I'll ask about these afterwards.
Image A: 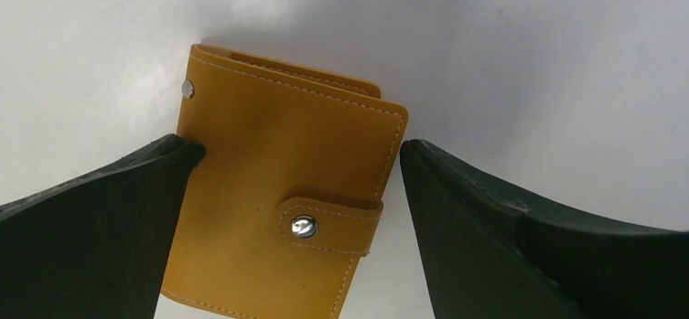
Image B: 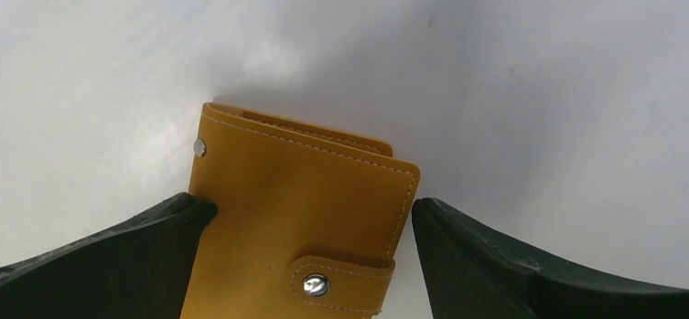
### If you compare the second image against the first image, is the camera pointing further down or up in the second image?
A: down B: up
B

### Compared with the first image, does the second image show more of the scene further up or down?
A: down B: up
B

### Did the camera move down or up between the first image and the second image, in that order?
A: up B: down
A

